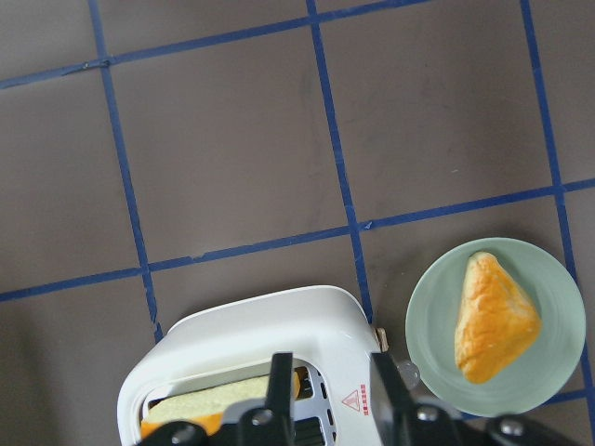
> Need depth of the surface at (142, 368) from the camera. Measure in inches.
The depth of the surface at (142, 368) is 13.7 inches.
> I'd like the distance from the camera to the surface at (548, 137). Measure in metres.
The camera sees the surface at (548, 137) at a depth of 0.490 metres.
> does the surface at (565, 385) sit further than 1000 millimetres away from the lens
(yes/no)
No
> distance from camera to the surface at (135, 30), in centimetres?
The range from the camera to the surface at (135, 30) is 48.5 centimetres.
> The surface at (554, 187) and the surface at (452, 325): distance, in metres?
The direct distance between the surface at (554, 187) and the surface at (452, 325) works out to 0.198 metres.
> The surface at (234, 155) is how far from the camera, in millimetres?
The z-distance from the camera to the surface at (234, 155) is 492 millimetres.
